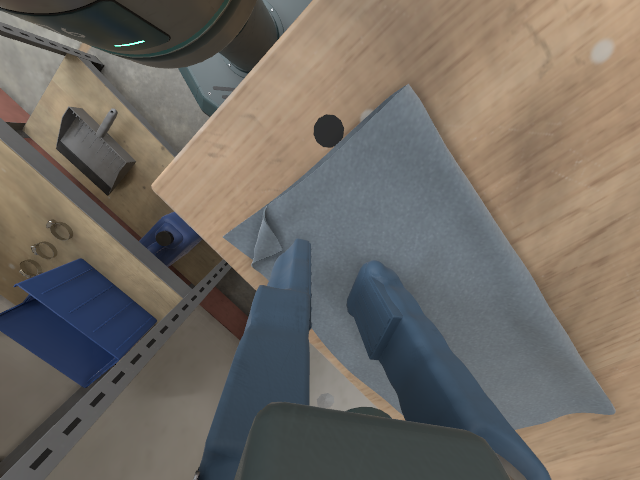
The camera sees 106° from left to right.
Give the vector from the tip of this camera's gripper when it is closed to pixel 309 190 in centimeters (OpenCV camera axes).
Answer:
(0.2, -4.7, 1.0)

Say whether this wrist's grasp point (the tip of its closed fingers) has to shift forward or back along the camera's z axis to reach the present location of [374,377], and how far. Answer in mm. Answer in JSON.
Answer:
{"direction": "forward", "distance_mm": 67}

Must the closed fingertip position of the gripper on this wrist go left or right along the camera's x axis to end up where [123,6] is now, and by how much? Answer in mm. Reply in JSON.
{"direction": "left", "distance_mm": 171}

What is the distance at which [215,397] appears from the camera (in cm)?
93.2

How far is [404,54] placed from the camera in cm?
13.2

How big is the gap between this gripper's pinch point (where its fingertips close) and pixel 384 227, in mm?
60

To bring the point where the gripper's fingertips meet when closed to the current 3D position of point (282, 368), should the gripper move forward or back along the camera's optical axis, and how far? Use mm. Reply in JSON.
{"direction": "back", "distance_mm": 87}

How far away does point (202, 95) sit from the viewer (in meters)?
0.763

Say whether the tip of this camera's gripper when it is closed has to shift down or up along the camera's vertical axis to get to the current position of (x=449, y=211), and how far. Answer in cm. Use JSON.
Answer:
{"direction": "up", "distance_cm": 3.3}

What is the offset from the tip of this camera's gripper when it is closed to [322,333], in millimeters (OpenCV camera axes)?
(11, 63, 54)

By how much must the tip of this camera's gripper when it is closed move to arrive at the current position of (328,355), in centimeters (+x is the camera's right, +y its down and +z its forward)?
(1.6, 8.6, 6.5)

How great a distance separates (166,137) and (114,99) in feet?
0.612

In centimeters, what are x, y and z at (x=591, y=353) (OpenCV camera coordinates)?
(21.4, 9.0, 19.3)

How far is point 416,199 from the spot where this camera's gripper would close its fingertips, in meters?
0.082

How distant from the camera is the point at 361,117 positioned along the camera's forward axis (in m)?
0.145

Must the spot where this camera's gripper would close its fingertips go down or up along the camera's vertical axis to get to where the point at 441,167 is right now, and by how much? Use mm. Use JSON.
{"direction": "up", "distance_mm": 57}

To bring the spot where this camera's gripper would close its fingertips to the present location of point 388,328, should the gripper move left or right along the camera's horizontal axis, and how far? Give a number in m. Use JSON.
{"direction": "right", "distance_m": 0.039}

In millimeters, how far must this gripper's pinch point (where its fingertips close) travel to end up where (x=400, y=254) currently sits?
70

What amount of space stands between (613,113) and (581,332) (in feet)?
0.507

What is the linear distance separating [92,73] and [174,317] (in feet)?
3.079
